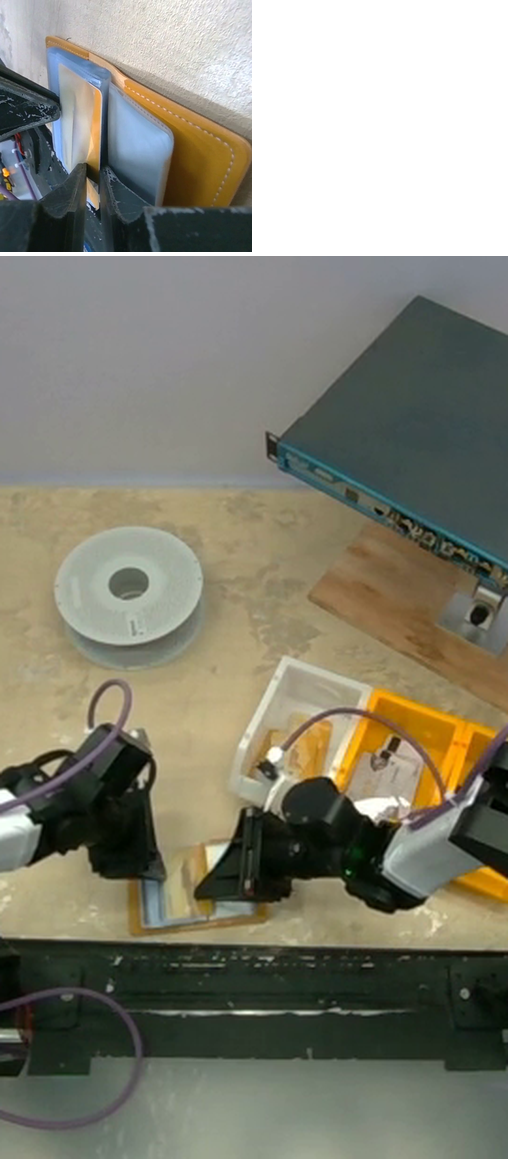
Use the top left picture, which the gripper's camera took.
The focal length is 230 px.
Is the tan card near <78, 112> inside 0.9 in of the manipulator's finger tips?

no

